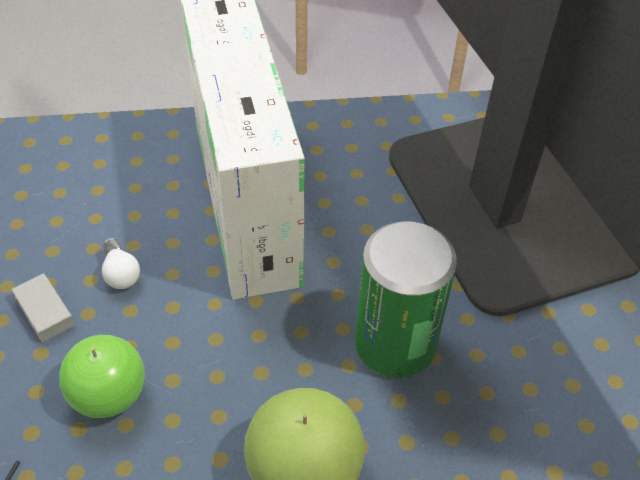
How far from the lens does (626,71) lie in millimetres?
566

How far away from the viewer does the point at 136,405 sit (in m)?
0.650

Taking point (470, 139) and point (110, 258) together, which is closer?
point (110, 258)

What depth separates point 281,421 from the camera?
56.1 centimetres

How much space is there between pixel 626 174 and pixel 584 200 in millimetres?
188

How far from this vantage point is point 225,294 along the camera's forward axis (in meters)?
0.718

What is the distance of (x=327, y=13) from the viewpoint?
2259 mm

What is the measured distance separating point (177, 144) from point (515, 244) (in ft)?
1.114

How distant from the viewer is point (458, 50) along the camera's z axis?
1.934m

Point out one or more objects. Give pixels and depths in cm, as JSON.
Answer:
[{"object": "can", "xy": [403, 298], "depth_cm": 58.1}, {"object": "box", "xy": [246, 146], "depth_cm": 60.7}]

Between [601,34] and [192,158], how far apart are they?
0.402 meters

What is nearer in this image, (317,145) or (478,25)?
(478,25)

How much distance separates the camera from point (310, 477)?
548 mm

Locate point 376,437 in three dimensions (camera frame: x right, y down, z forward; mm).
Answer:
(43, 149, 637)

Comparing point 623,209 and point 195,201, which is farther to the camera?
point 195,201

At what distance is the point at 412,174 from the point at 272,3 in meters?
1.609

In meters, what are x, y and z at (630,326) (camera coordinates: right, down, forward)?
(0.260, 0.073, 0.706)

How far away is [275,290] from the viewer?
718 millimetres
